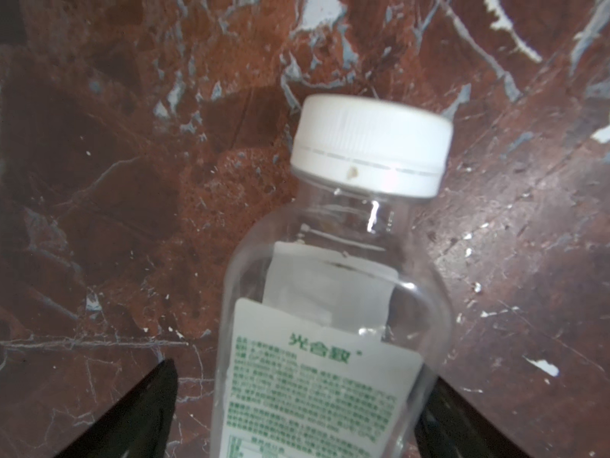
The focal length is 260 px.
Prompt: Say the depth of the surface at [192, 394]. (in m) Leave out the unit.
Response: 0.145

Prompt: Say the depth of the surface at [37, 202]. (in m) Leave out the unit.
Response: 0.122

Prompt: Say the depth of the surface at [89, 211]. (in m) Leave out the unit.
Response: 0.119

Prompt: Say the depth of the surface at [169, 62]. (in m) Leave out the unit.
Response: 0.095

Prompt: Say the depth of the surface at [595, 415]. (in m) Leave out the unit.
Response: 0.114

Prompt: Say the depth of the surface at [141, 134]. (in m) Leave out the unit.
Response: 0.104

